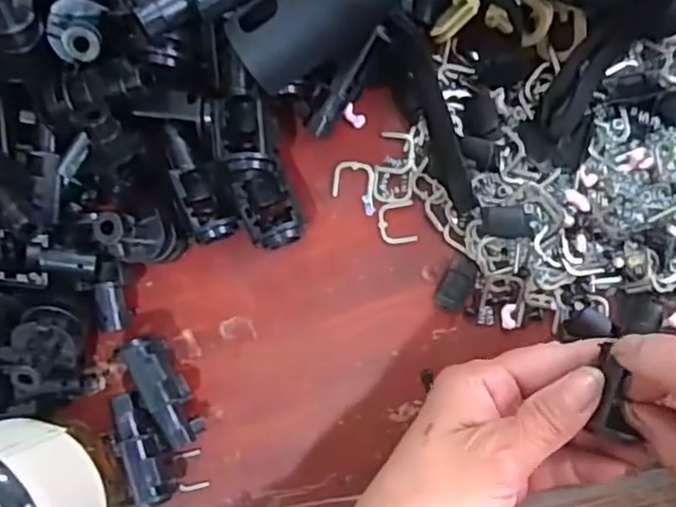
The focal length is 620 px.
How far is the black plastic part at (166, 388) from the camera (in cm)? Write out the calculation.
Endpoints: (135, 338), (189, 446)
Real size ≈ 5.7 cm
Size in pixels = √((189 - 135)² + (446 - 338)²) = 121 px
Distance from the camera = focal length × real size / size in pixels = 620 × 5.7 / 121 = 29.2 cm
